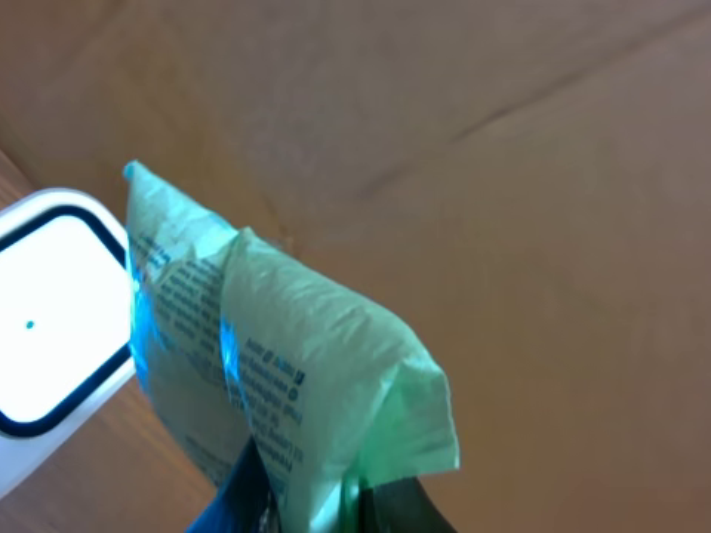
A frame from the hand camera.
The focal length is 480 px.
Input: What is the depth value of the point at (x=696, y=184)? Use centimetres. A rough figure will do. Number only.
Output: 22
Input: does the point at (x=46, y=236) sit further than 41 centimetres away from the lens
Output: no
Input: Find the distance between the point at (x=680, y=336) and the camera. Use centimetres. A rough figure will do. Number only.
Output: 26
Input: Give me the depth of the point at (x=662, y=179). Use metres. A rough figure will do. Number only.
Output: 0.23
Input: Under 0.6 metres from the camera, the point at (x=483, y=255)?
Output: yes
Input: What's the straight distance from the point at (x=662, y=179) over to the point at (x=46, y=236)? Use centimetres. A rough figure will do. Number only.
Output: 27
